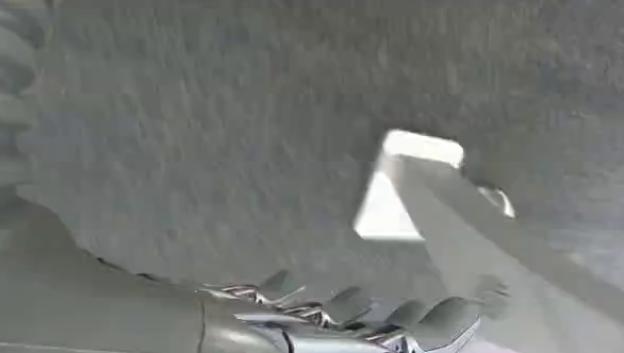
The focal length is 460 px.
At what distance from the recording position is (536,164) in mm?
1624

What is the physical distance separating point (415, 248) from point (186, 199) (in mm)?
781

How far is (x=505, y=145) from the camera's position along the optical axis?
152.6cm

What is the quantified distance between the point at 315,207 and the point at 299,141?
0.673 ft

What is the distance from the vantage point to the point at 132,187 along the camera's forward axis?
3.563 feet

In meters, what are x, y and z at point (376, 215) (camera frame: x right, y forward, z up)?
(0.196, 1.380, -0.118)

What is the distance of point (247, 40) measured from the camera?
1.08 meters

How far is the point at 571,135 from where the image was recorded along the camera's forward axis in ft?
5.39

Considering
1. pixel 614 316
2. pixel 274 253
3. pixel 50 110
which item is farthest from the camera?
pixel 274 253

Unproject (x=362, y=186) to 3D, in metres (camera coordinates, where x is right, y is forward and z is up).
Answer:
(0.150, 1.348, -0.031)

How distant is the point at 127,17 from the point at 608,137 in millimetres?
1726

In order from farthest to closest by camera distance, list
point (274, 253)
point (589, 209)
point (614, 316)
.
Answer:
point (589, 209) > point (274, 253) > point (614, 316)

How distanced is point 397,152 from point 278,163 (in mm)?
357

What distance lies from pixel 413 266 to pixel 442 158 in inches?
15.50

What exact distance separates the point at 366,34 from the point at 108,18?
23.50 inches

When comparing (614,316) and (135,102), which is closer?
(614,316)

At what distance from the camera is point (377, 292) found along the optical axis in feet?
5.03

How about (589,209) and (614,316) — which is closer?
(614,316)

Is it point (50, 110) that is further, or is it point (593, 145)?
point (593, 145)

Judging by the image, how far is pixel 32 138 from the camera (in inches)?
38.19

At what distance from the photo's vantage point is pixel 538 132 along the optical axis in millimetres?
1566

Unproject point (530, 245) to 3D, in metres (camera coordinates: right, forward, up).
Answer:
(0.467, 0.947, -0.146)

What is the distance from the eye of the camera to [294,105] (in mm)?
1176
